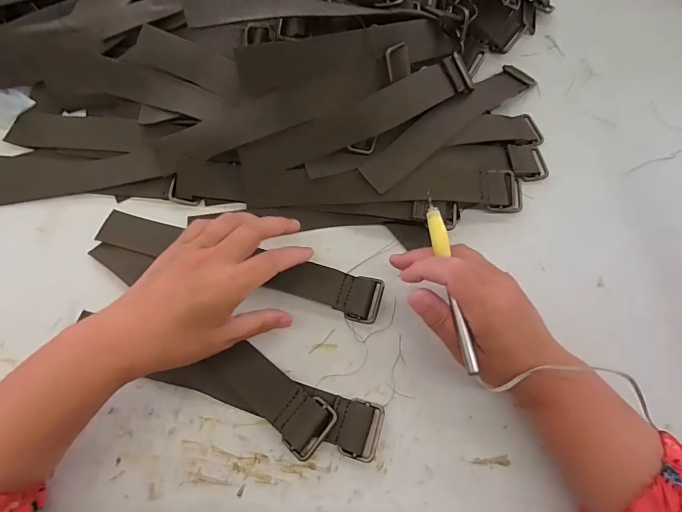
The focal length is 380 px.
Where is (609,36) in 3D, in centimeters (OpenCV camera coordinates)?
(33.9, -27.8, 47.7)

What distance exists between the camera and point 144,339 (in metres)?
0.248

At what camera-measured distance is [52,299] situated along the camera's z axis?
34.8 cm

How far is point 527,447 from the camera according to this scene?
1.004 feet

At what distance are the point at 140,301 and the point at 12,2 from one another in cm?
40.7

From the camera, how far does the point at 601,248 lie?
373 millimetres

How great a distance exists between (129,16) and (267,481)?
1.678 ft

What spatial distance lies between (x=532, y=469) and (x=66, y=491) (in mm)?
354

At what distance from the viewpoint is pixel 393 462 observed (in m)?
0.301

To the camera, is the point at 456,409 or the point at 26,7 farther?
the point at 26,7

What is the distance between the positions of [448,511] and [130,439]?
25.2 cm

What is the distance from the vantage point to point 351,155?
37.3cm

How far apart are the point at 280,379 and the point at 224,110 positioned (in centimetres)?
25.5

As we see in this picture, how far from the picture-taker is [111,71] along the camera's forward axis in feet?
1.346

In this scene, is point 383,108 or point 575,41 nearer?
point 383,108

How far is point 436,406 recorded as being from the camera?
31.8 cm

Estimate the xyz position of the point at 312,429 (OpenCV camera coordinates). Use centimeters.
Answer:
(-2.2, 13.5, 29.8)

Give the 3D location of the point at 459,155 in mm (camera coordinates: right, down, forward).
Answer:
(118, -100, 376)

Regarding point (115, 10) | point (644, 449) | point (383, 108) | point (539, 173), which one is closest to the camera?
point (644, 449)

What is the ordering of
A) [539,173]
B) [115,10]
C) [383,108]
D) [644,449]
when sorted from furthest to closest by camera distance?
[115,10], [539,173], [383,108], [644,449]

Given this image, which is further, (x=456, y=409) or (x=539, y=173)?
(x=539, y=173)

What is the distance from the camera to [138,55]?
1.336ft

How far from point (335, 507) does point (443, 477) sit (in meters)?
0.087
